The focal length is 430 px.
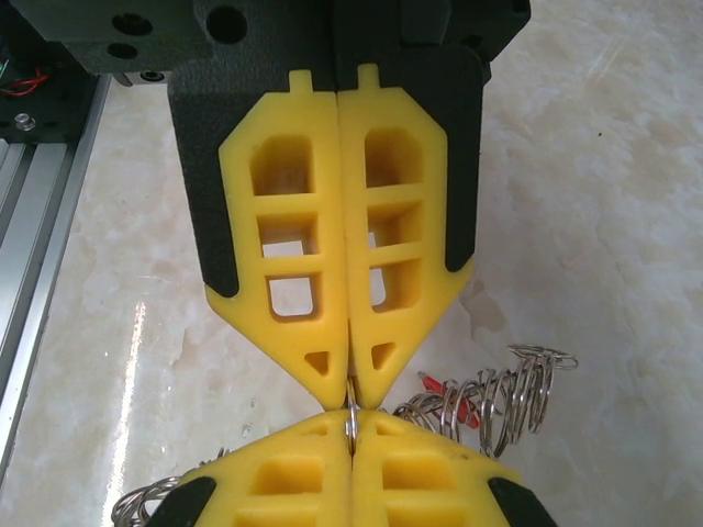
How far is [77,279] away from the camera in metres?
0.277

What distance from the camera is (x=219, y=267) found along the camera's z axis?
3.07 inches

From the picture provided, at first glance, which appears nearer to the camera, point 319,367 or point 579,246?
point 319,367

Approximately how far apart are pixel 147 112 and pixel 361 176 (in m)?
0.346

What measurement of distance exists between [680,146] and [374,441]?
45.9 cm

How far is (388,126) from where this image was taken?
77 mm

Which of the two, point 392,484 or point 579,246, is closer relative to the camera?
point 392,484

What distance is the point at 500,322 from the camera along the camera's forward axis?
0.288 metres

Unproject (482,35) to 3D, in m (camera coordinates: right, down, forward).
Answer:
(0.032, -0.056, 0.104)

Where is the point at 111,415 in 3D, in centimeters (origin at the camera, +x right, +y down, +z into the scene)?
(-13.4, 8.2, 23.8)

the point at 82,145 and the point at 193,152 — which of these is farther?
the point at 82,145

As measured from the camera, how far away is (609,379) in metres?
0.274

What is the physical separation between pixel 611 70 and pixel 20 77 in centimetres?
54.6

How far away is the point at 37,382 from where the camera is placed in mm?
244

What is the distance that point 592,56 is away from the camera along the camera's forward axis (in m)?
0.453

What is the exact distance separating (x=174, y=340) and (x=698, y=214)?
41.3 cm

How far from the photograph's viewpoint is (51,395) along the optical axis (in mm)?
241
